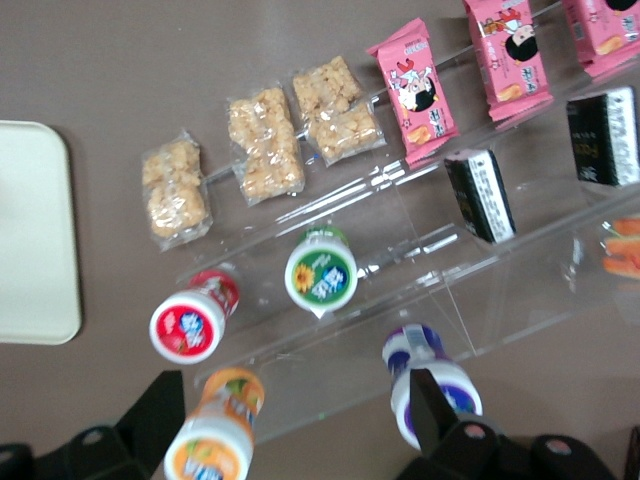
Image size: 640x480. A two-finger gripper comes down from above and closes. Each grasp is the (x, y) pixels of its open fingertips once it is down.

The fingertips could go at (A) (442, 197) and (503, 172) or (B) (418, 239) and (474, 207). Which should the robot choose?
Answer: A

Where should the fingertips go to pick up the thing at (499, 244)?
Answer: [[436, 204], [516, 183]]

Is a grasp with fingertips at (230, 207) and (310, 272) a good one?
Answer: No

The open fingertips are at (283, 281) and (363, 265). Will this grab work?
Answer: Yes

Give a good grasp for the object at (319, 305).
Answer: [[276, 263], [366, 269]]

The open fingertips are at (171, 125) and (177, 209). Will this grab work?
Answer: No

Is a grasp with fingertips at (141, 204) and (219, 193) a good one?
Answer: Yes

